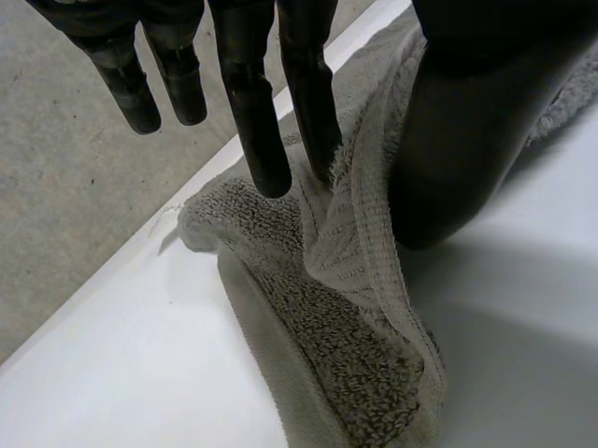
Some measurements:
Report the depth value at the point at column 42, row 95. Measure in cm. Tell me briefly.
51.4 centimeters, roughly.
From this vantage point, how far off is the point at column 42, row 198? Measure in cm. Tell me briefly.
I'd estimate 52.7 centimeters.
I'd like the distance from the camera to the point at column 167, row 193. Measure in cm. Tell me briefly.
It's roughly 61.1 centimeters from the lens.
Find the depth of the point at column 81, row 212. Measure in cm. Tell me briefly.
55.3 centimeters or so.
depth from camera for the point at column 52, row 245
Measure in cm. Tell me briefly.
Roughly 53.9 centimeters.
